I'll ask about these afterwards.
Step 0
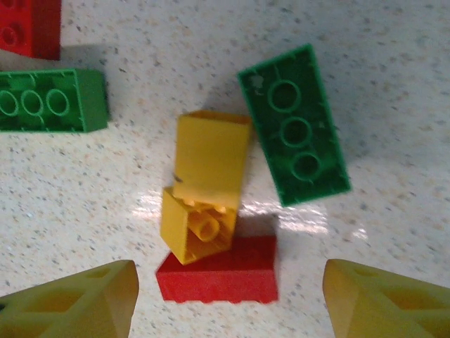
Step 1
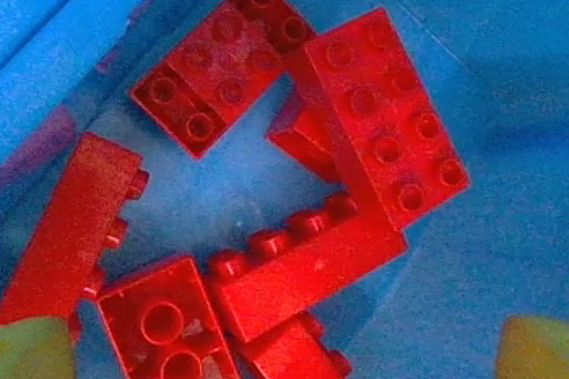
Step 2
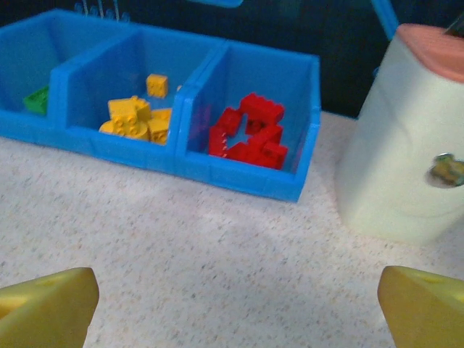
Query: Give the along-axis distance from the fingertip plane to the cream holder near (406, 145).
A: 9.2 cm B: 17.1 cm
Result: B: 17.1 cm
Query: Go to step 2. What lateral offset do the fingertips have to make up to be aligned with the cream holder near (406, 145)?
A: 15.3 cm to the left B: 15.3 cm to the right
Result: B: 15.3 cm to the right
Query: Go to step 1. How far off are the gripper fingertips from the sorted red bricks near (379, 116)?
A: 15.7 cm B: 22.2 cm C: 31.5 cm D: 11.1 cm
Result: D: 11.1 cm
